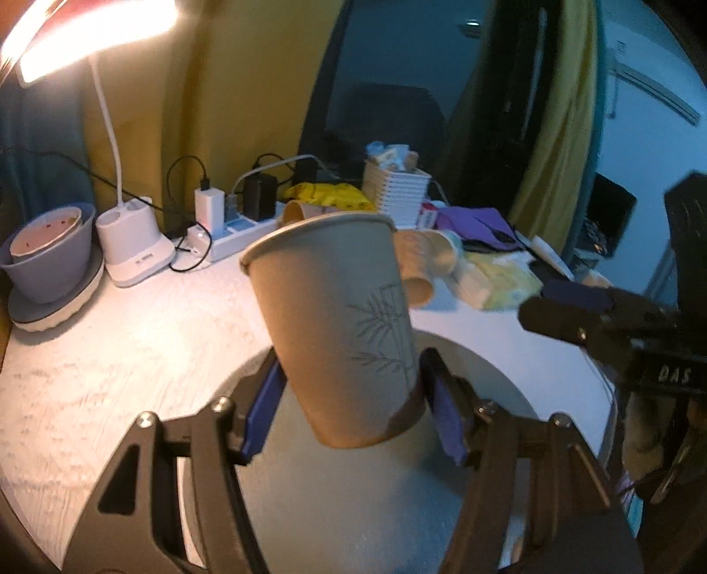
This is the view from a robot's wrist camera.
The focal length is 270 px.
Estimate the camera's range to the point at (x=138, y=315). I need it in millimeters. The photo places the point at (x=138, y=315) at a depth of 226 millimeters.
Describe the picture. A gripper holds a brown paper cup above a round gray mat on a cluttered white table, with a lit lamp, a power strip and curtains behind.
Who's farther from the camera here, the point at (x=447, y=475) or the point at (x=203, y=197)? Of the pair the point at (x=447, y=475) and the point at (x=203, y=197), the one farther out is the point at (x=203, y=197).
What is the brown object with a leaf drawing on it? a paper cup
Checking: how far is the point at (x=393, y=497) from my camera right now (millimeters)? The point at (x=393, y=497) has a depth from the camera of 146 millimeters.
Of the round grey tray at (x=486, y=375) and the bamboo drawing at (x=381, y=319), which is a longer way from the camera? In this photo, of the round grey tray at (x=486, y=375) and the bamboo drawing at (x=381, y=319), the more distant one is the round grey tray.
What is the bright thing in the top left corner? It is the glowing head of a lamp.
